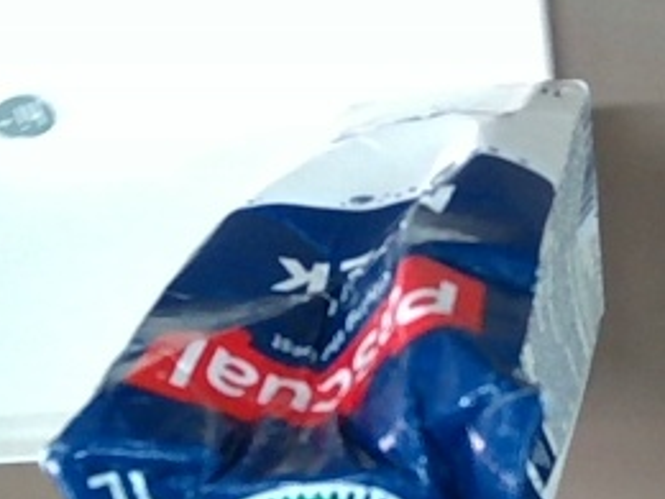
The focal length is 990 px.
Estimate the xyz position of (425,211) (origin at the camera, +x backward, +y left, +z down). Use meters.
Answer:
(-0.157, -0.015, -0.006)

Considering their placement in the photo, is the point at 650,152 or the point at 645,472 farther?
the point at 645,472

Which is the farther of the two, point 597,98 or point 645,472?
point 645,472

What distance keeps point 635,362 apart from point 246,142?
16.7 centimetres

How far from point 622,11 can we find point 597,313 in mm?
103

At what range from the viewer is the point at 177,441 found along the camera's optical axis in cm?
10.7

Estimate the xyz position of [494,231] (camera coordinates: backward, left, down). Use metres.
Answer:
(-0.148, -0.025, -0.003)

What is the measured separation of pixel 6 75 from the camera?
39.8 centimetres

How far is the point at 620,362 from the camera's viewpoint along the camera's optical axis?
0.36 metres

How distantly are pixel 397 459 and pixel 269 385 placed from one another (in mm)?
21

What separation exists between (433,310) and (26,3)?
1.019 ft

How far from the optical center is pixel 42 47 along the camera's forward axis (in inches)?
15.35

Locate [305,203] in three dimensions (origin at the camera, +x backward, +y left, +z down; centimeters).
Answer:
(-16.9, 0.4, -0.8)

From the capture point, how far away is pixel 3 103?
401mm

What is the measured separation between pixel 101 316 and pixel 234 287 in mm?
290

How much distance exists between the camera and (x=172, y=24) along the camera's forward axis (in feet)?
1.22

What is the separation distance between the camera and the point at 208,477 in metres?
0.10

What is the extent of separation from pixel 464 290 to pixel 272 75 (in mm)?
254

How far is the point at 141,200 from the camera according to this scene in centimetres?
39.7

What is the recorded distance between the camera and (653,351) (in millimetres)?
359
